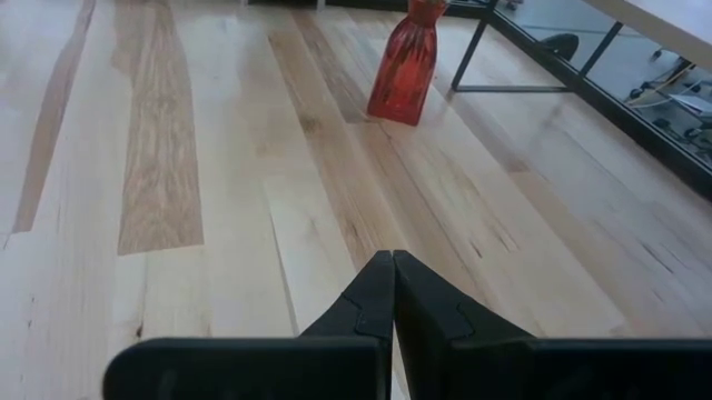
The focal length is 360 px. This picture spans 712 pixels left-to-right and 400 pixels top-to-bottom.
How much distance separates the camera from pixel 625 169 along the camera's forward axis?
387 millimetres

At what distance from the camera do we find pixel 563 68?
0.515 metres

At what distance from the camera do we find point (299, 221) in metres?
0.247

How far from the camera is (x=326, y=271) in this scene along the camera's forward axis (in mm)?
224

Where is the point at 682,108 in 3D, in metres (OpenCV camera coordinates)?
(2.402, -0.693, 2.647)

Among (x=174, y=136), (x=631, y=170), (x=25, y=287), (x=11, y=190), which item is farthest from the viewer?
(x=631, y=170)

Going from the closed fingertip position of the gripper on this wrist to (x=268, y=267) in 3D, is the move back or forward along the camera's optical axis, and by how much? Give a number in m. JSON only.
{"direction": "forward", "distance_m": 0.109}

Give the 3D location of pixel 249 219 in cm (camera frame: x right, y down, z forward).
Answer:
(-7.1, 1.2, 24.0)

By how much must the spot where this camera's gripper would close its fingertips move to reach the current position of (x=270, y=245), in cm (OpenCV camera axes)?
(-6.5, 0.9, 12.0)

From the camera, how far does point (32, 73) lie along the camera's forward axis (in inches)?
11.58

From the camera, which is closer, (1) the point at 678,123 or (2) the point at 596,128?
(2) the point at 596,128

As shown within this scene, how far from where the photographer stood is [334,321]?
0.064 metres

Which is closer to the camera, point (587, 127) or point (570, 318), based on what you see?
point (570, 318)

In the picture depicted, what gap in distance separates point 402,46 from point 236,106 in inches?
6.13

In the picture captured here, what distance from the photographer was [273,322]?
0.196m

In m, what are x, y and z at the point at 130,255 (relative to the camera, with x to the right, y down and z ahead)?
(-0.129, 0.030, 0.205)

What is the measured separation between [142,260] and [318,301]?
103 millimetres

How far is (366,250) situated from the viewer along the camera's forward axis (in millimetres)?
242

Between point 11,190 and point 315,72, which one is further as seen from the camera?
point 315,72

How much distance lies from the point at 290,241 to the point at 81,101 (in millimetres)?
210

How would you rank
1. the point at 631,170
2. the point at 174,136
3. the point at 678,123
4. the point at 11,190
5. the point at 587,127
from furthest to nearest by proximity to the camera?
the point at 678,123 → the point at 587,127 → the point at 631,170 → the point at 174,136 → the point at 11,190

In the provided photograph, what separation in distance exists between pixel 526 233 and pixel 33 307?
1.032 ft

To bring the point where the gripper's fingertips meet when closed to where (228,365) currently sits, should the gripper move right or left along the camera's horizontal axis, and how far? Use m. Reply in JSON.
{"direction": "left", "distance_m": 0.023}

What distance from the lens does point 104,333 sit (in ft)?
0.572

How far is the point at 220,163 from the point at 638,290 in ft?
1.070

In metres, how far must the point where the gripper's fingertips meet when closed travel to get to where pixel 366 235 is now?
0.142
